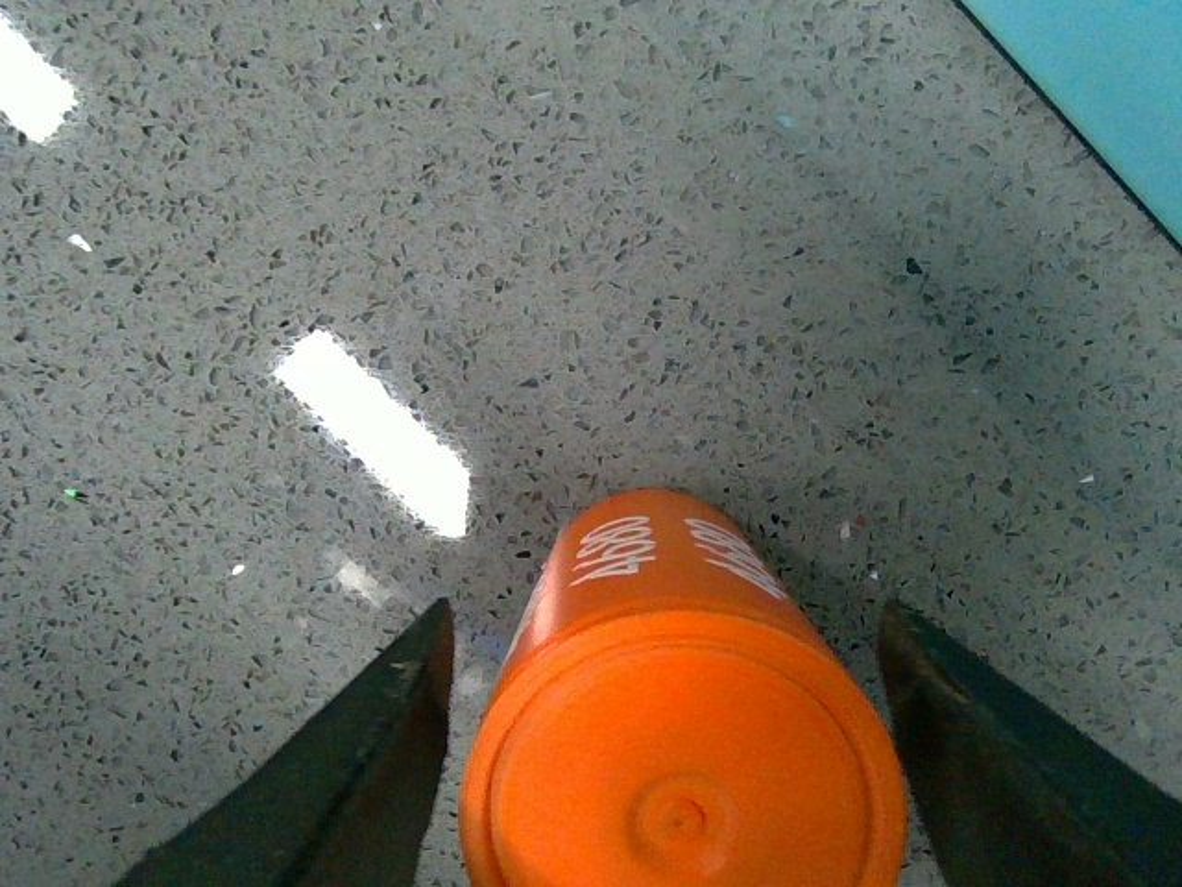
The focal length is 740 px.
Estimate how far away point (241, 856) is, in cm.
5.7
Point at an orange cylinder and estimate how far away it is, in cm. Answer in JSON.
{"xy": [684, 741], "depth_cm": 7.1}
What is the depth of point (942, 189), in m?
0.14
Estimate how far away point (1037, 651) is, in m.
0.15
